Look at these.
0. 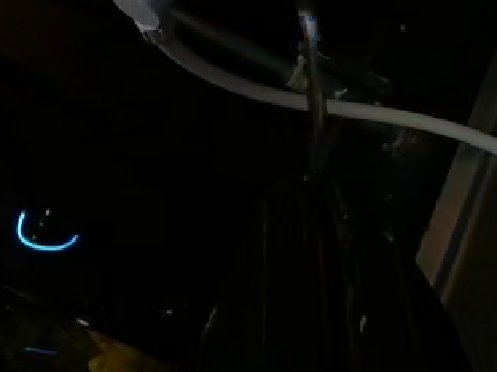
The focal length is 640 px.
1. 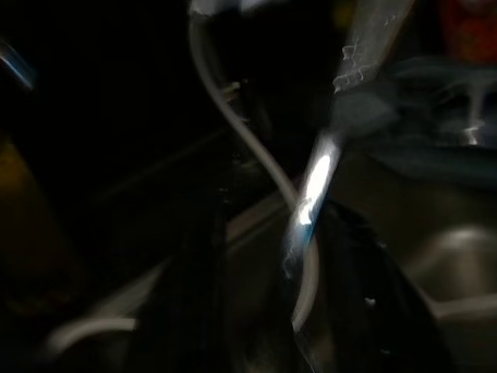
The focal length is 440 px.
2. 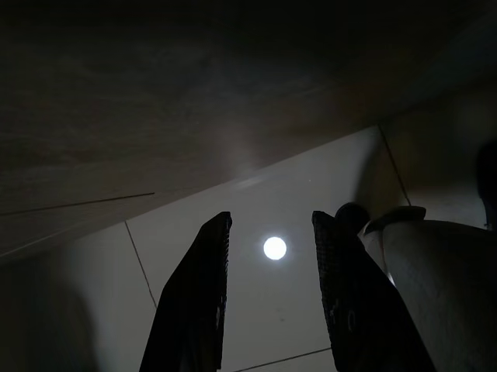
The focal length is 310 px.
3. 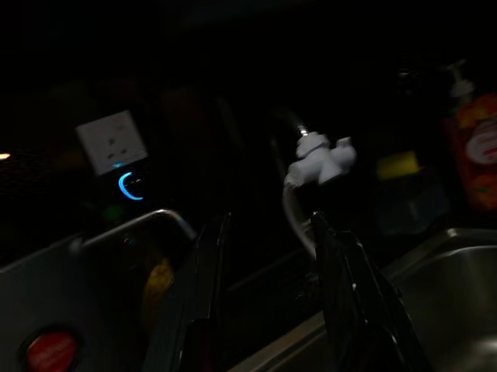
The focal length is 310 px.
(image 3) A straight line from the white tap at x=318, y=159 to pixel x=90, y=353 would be 32 cm long.
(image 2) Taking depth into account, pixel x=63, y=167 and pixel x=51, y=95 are 5 cm apart.
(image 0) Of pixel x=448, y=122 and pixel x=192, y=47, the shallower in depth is pixel x=448, y=122.
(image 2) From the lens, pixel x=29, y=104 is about 6 cm away.
